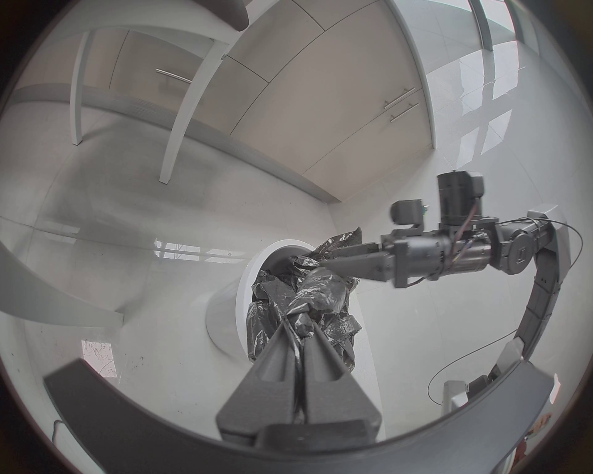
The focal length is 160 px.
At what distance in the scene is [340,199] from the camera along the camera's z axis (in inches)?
39.83

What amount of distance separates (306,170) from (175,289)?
0.699 meters

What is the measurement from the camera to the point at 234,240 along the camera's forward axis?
0.477m

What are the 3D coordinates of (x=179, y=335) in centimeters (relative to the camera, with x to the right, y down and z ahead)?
(-24.5, 20.6, 25.7)

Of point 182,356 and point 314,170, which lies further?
point 314,170

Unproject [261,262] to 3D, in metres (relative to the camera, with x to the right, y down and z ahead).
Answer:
(-0.044, 0.031, 0.196)

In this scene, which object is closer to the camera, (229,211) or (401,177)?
(229,211)

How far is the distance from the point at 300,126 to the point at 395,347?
112.3 cm

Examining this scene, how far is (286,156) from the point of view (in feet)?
2.086

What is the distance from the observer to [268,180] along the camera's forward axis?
746 mm

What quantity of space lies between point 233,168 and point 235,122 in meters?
0.194

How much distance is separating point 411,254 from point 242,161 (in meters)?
0.725

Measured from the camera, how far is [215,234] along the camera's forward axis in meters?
0.436

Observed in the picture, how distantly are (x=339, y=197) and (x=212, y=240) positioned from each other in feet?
2.668

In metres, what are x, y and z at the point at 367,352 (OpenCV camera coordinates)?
(0.385, 0.625, 0.706)

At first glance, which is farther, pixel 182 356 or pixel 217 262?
pixel 217 262

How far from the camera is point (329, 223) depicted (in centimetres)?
101.9

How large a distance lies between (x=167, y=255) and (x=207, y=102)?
0.456m

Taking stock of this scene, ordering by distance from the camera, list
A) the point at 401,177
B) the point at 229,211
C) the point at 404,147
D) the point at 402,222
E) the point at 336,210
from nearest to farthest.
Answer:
the point at 402,222 → the point at 229,211 → the point at 404,147 → the point at 401,177 → the point at 336,210

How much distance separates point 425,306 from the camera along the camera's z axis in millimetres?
615

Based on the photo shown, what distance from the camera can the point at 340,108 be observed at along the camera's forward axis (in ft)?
1.528

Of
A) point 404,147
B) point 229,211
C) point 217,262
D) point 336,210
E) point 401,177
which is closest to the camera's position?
point 217,262

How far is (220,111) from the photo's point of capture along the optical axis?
1.304 ft
